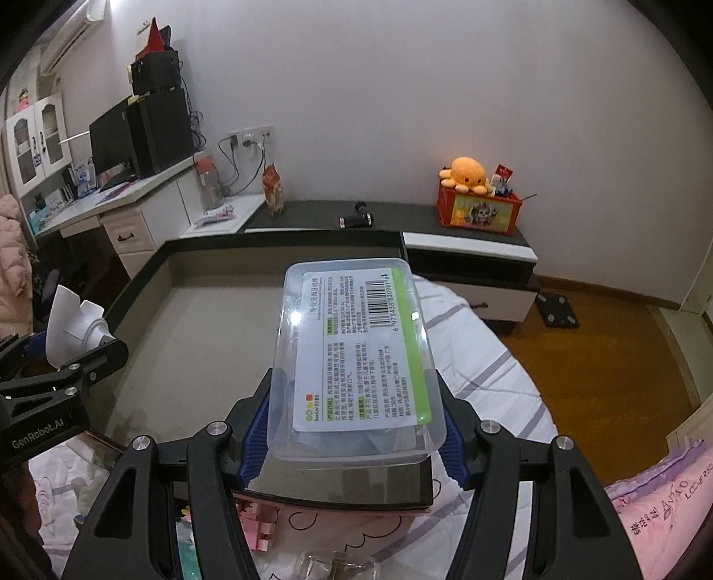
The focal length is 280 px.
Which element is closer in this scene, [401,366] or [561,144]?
[401,366]

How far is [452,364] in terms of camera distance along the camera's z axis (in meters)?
0.21

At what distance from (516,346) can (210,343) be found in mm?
1192

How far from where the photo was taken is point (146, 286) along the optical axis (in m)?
0.24

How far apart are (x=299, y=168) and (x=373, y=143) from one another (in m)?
0.35

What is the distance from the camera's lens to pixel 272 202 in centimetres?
106.7

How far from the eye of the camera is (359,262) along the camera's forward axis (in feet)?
0.40

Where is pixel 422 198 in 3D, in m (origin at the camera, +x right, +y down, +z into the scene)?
(0.320, -0.485, 1.144)

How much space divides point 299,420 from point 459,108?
121.0 centimetres

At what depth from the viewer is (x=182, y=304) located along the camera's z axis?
0.27m

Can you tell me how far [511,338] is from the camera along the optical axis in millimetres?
1080

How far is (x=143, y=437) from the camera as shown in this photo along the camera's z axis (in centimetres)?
6.0

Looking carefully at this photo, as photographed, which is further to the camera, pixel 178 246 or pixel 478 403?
pixel 178 246

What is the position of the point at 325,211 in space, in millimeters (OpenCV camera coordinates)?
(-107, -397, 1110)

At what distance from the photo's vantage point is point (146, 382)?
19.5cm

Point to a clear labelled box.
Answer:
[356,357]

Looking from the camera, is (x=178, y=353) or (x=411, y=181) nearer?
(x=178, y=353)

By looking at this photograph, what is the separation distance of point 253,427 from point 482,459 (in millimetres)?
68
